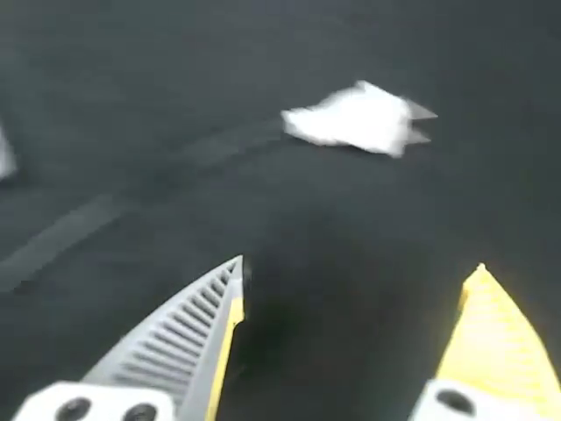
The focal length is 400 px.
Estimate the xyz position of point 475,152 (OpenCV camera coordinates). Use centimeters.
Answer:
(9.9, -2.6, 19.4)

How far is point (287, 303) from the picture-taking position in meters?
0.169

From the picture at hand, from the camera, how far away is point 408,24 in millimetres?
174

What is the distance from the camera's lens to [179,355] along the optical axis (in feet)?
0.287

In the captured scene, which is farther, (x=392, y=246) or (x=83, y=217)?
(x=392, y=246)

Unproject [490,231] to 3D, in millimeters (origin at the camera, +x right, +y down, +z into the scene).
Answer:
(111, 14, 203)

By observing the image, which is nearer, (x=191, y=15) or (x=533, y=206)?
(x=191, y=15)

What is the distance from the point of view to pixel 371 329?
184 millimetres

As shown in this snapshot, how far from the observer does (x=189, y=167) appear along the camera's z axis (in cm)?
15.0

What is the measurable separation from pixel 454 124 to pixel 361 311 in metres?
0.097

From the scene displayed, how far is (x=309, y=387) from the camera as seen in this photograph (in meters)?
0.177

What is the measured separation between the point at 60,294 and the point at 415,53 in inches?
6.76

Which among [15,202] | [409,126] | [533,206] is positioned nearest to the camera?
[15,202]

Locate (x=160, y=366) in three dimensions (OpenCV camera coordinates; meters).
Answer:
(-0.023, 0.034, 0.084)

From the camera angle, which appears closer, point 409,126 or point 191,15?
point 191,15

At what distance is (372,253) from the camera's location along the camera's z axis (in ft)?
0.589

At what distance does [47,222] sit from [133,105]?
1.93 inches

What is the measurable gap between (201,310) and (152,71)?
0.088 meters

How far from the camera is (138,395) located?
71 mm

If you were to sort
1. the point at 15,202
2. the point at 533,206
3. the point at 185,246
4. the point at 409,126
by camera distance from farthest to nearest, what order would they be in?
1. the point at 533,206
2. the point at 409,126
3. the point at 185,246
4. the point at 15,202

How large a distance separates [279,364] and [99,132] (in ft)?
0.384

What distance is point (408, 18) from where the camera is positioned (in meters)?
0.174
